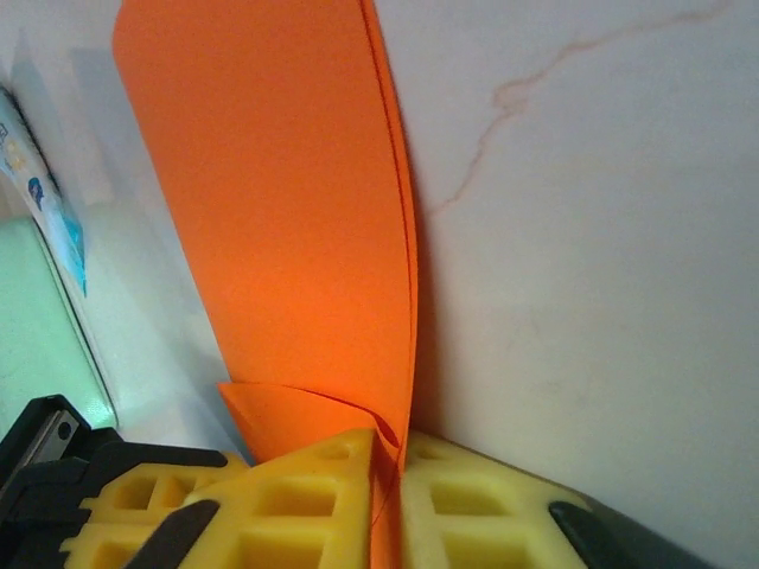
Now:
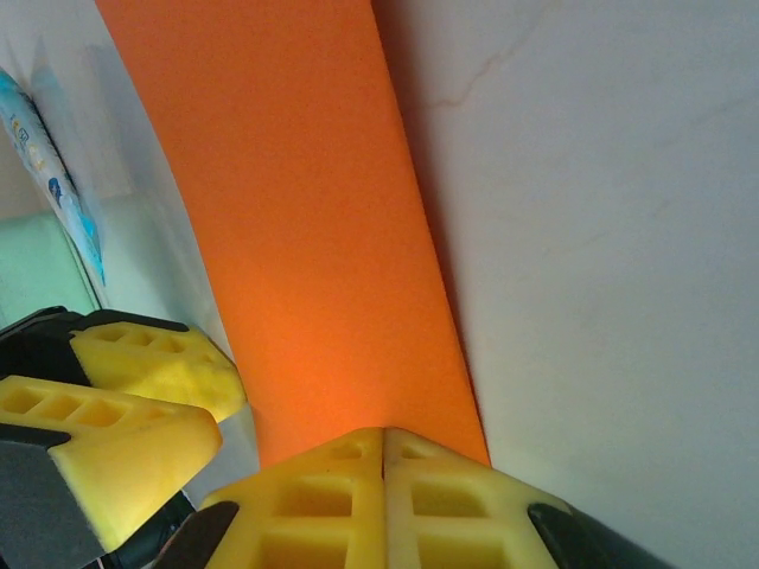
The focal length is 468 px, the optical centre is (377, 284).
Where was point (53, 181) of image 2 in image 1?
[34, 182]
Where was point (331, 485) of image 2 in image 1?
moved
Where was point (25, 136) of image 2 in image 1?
[4, 132]
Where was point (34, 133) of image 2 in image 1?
[14, 129]
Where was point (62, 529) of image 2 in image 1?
out of view
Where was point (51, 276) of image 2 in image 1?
[24, 287]
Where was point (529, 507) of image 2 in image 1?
on the gripper
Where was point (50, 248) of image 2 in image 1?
[24, 256]
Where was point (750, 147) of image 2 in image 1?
out of view
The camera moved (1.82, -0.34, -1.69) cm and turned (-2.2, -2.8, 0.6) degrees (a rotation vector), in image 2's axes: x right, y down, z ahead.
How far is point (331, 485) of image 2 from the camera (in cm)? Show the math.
Same point in image 1: it moved, so can't triangulate
Estimated depth ≈ 7.1 cm
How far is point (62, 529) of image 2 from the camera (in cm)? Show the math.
Same point in image 1: out of view, so can't triangulate
Estimated depth ≈ 12.2 cm
